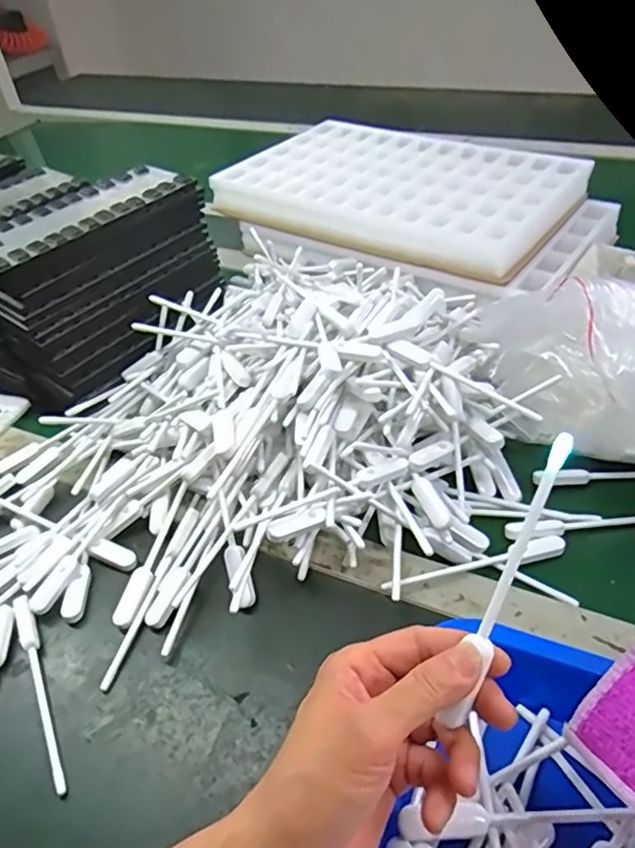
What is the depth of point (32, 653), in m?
0.398
